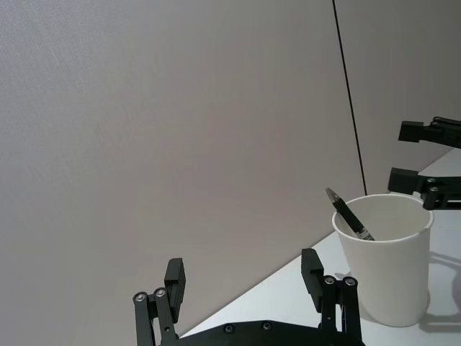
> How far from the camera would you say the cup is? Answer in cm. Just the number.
25.2
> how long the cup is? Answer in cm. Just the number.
13.5
